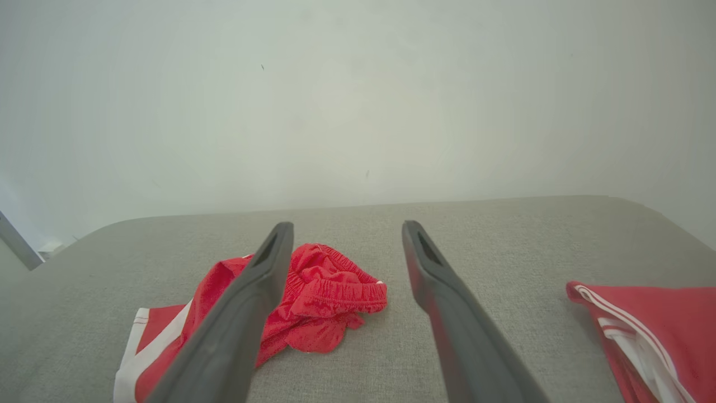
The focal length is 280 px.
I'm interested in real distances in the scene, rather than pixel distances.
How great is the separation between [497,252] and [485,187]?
0.282m

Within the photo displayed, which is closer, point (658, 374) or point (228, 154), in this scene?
point (658, 374)

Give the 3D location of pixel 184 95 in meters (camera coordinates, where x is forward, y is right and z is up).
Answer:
(0.570, -0.363, 0.221)

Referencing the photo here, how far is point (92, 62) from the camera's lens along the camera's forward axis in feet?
1.849

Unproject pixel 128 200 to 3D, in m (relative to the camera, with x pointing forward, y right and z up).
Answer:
(0.735, -0.625, -0.001)

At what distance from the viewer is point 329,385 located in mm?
214

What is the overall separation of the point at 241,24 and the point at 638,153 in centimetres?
76.9

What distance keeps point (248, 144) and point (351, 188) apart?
24.6 centimetres

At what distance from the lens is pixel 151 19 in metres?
0.506

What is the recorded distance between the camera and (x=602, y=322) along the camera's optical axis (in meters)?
0.202

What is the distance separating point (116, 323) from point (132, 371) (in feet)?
0.344

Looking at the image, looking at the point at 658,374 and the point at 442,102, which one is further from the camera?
the point at 442,102

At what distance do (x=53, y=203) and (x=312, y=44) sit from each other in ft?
3.086

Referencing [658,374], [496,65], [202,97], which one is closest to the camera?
[658,374]

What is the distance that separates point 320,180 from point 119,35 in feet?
1.633

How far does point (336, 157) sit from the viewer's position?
588 mm

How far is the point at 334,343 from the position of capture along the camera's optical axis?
0.232 metres

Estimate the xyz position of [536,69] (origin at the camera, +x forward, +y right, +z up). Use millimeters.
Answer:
(455, 303, 221)

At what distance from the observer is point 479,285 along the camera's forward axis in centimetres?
27.9

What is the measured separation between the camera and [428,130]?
0.532 m

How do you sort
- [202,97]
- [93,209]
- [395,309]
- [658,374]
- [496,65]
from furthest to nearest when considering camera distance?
[93,209], [202,97], [496,65], [395,309], [658,374]

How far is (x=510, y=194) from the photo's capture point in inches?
22.27

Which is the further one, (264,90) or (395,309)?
(264,90)
